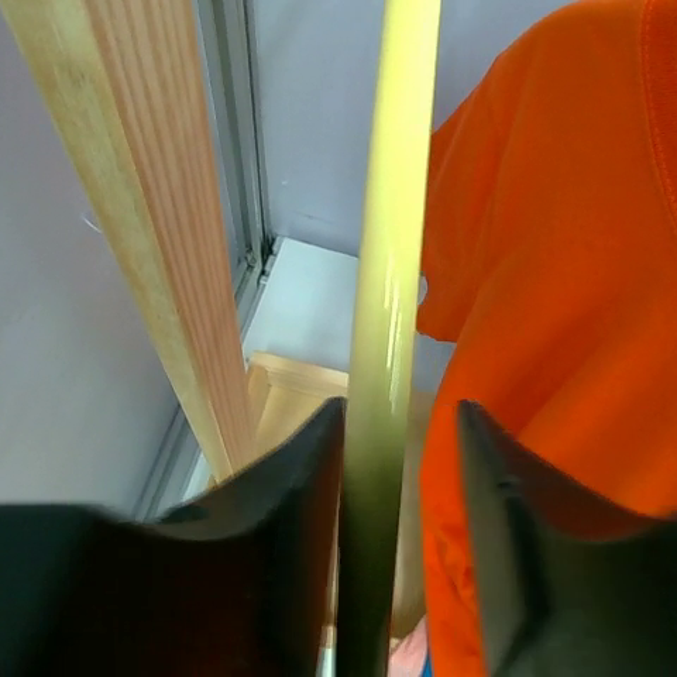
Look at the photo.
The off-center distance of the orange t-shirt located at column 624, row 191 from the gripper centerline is 92 mm to the right.
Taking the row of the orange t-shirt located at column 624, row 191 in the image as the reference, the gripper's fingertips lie below it.
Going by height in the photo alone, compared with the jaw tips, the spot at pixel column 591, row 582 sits lower.
